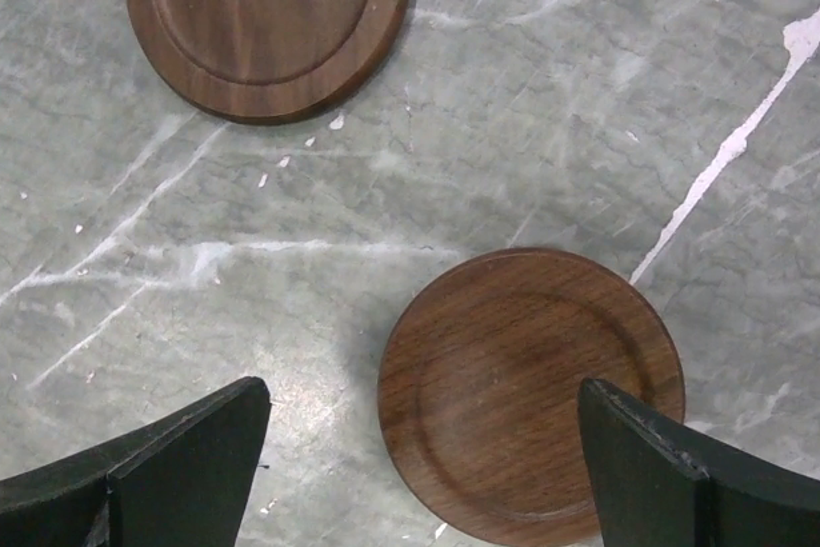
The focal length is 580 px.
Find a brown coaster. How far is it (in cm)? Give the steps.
Pixel: (530, 320)
Opposite edges: (432, 511), (613, 273)
Size in pixels = √((613 − 432)² + (511 − 273)²) = 299 px
Physical size ≈ 9.0 cm
Depth = focal length × physical size ÷ size in pixels = 580 × 9.0 ÷ 299 = 17.5 cm
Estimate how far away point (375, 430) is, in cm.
18.4
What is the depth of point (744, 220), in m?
0.17
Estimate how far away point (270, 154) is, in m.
0.18
